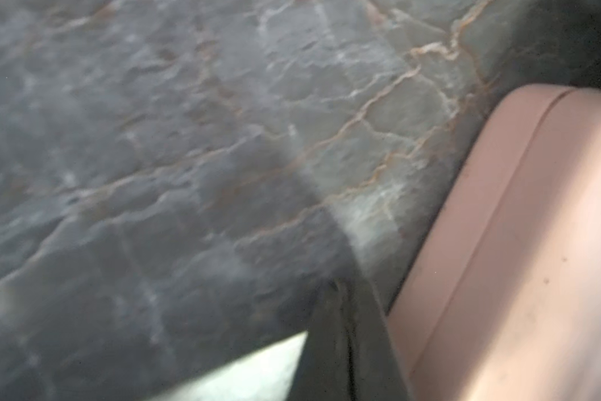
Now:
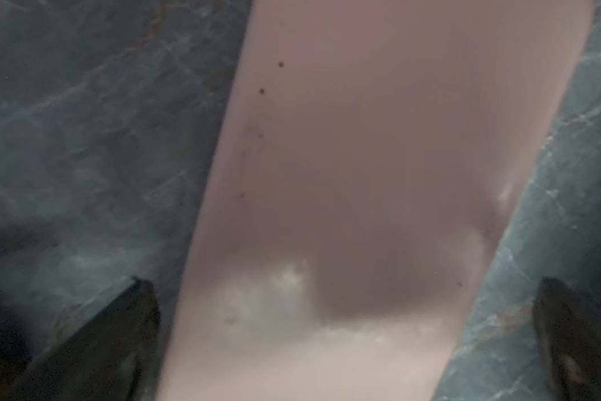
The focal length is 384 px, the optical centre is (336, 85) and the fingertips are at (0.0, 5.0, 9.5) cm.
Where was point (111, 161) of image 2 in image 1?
[291, 302]
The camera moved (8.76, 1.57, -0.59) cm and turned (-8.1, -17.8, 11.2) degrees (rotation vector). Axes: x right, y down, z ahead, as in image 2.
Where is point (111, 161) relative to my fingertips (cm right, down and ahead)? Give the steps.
Same point in image 1: (291, 302)
Lens distortion: small
With the camera's turn undone = (291, 302) rotated by (8.1, 17.8, -11.2) degrees = (447, 233)
Shift in x = 447 − 111 = 336 px
Pixels from centre = 447 − 336 = 111 px
Depth = (focal length × move right − pixels from centre × move ahead) ÷ shift = (384 × 8.76 − 111 × (-0.59)) ÷ 336 = (3363.84 − (-65.49)) ÷ 336 = 3429.33 ÷ 336 = 10.2 cm
Right of the camera = (x − centre x) × depth ÷ focal length = (111 − 336) × 10.2 ÷ 384 = -6.0 cm
Down from the camera = (y − centre y) × depth ÷ focal length = (161 − 85) × 10.2 ÷ 384 = 2.0 cm
Offset = (right, down, depth) − fingertips = (-6.0, 2.0, 10.2) − (0.0, 5.0, 9.5) = (-6.0, -3.0, 0.7) cm
Between the fingers? no
